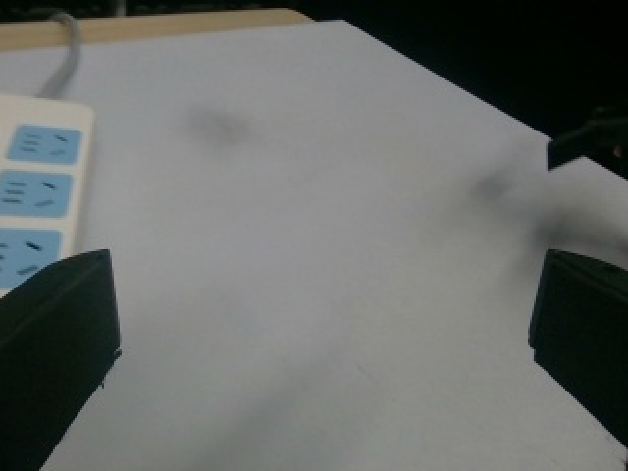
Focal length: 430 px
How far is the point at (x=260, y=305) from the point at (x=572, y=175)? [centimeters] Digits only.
42.6

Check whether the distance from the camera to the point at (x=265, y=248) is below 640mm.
yes

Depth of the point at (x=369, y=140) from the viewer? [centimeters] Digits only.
41.2

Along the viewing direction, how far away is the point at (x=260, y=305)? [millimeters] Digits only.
238

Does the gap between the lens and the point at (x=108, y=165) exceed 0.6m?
no

